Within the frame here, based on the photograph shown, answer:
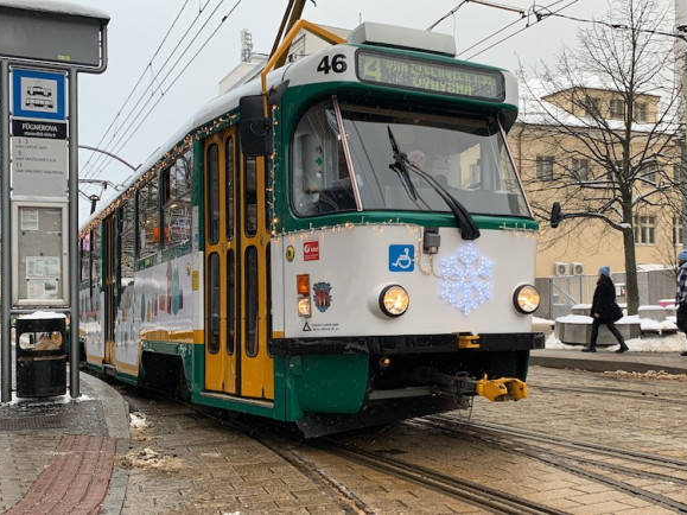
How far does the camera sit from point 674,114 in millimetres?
22236

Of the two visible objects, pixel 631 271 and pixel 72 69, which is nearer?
pixel 72 69

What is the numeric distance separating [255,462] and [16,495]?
6.47ft

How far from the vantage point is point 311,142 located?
6848mm

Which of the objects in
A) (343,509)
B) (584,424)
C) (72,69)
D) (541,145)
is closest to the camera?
(343,509)

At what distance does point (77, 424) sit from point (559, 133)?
17751 mm

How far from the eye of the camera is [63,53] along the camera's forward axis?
9.70 metres

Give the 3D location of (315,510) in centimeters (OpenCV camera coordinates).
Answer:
(-17, 154, 516)

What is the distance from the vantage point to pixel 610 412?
8962mm

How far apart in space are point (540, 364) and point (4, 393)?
10.3 meters

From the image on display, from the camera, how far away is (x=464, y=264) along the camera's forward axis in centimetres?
660

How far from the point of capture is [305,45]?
5251 cm

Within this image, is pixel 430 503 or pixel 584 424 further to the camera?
pixel 584 424

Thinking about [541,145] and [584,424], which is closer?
[584,424]

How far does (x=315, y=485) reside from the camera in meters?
5.82

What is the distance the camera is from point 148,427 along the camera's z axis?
8.97 m

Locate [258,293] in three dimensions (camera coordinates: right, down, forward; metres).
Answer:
(-0.73, 0.31, 7.27)

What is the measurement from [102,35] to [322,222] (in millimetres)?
4777

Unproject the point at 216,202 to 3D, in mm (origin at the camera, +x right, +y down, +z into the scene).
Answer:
(-1206, -525, 8144)

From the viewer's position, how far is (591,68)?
69.7 ft

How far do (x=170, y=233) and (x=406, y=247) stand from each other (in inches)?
156

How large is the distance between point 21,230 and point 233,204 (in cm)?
309

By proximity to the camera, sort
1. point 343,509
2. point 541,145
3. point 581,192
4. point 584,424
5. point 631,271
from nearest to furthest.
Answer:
point 343,509 → point 584,424 → point 631,271 → point 581,192 → point 541,145
